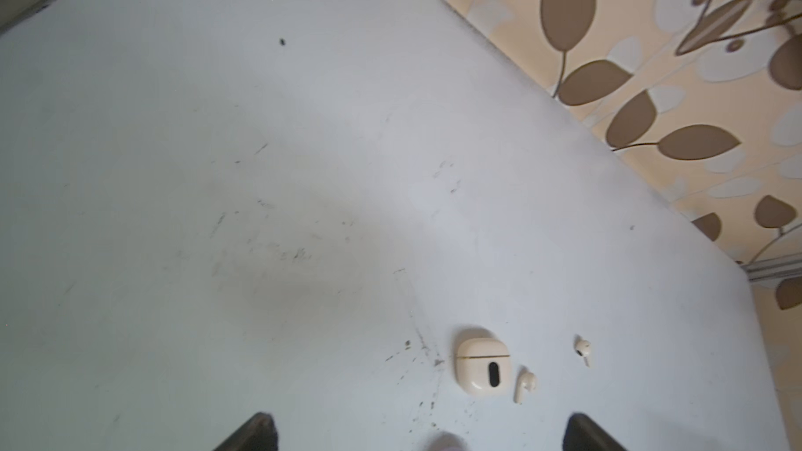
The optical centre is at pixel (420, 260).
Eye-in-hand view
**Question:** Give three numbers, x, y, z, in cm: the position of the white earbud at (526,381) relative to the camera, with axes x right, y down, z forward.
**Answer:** (10.2, 10.8, 28.8)

